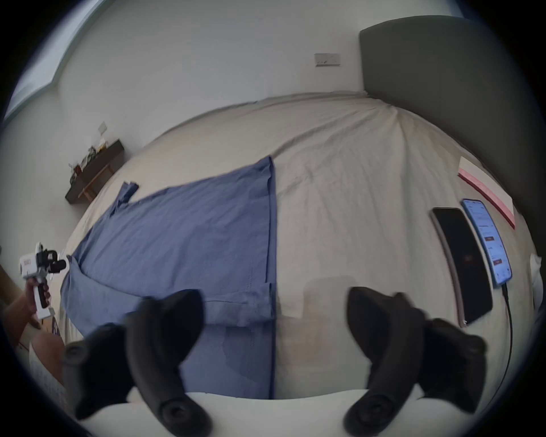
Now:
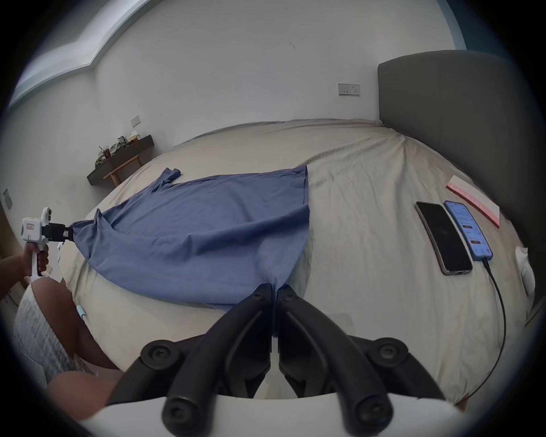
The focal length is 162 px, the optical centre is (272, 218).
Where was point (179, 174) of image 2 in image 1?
[136, 189]
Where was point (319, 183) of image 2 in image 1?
[291, 188]
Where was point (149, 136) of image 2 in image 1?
[118, 141]
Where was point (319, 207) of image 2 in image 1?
[289, 235]
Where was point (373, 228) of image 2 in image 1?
[373, 271]
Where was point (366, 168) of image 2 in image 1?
[357, 154]
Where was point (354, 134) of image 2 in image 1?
[337, 108]
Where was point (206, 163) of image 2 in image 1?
[164, 168]
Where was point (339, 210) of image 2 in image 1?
[321, 238]
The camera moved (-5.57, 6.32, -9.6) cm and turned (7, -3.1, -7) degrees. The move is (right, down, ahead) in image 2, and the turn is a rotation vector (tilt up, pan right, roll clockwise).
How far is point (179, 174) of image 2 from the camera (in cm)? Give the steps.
Match in image 1: (136, 189)
Lens distortion: too large to triangulate
Depth ~ 54.2 cm
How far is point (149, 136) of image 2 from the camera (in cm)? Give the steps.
Match in image 1: (118, 141)
Lens distortion: too large to triangulate
Depth ~ 131.1 cm
